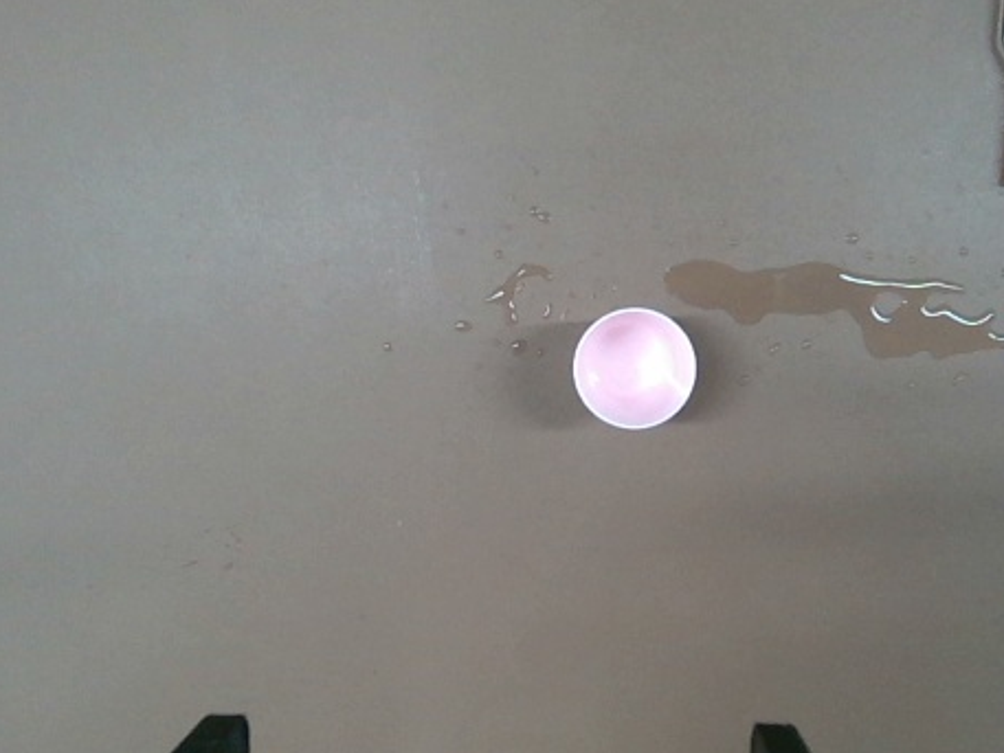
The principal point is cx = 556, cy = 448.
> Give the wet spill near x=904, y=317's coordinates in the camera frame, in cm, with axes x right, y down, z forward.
(25.0, -9.4, 60.9)
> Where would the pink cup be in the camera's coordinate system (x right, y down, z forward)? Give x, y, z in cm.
(5.2, -5.9, 57.5)
